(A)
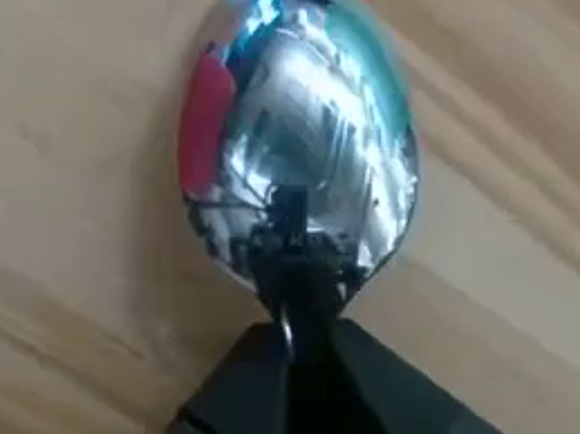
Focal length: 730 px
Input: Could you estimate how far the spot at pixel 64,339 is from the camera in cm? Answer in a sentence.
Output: Measured from the camera, the spot at pixel 64,339 is 10.3 centimetres away.
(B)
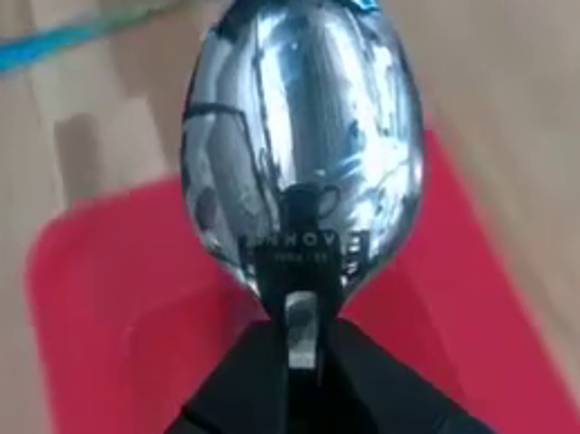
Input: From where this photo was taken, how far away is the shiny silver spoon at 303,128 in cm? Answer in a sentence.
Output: In camera coordinates, the shiny silver spoon at 303,128 has a depth of 10.4 centimetres.
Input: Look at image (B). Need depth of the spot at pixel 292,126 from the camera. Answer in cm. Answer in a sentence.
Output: Seen from the camera, the spot at pixel 292,126 lies at a depth of 10.3 centimetres.
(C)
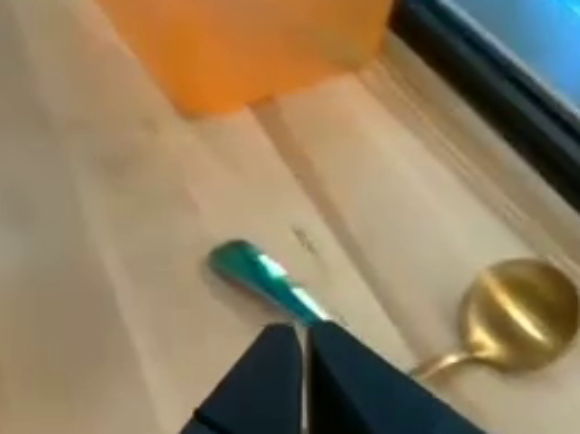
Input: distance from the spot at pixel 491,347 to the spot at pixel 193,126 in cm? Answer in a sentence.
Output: The direct distance between the spot at pixel 491,347 and the spot at pixel 193,126 works out to 16.5 centimetres.
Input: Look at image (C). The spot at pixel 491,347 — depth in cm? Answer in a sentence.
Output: The z-distance from the camera to the spot at pixel 491,347 is 25.2 centimetres.
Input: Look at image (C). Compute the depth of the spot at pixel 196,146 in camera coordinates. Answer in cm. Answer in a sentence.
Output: The distance from the camera to the spot at pixel 196,146 is 32.7 centimetres.
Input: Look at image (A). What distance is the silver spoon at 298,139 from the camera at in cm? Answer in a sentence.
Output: The scene depth at the silver spoon at 298,139 is 10.1 centimetres.
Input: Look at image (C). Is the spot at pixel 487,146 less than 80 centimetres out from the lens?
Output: Yes
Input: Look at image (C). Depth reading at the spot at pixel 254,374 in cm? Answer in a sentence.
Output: Looking through the camera, the spot at pixel 254,374 is about 8.4 centimetres away.
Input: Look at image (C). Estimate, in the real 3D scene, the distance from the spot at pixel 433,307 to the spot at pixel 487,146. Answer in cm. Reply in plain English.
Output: Straight-line distance, the spot at pixel 433,307 to the spot at pixel 487,146: 9.7 centimetres.
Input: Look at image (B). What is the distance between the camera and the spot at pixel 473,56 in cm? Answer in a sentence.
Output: From the lens, the spot at pixel 473,56 is about 30.8 centimetres away.
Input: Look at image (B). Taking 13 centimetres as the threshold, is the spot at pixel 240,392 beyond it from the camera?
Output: No
